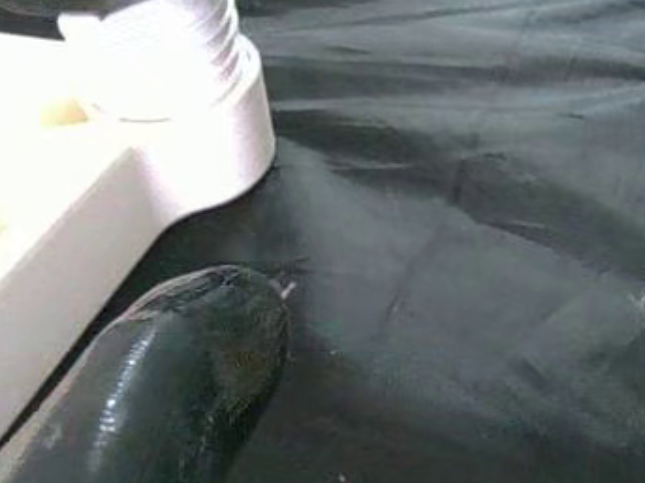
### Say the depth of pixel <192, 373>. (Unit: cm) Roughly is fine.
8 cm

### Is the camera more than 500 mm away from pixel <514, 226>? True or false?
false

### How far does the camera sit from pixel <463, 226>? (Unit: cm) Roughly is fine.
25 cm

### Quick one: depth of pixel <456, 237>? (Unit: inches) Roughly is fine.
10 in

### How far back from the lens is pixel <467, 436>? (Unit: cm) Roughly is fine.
19 cm

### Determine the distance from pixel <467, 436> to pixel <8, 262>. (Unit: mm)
125 mm

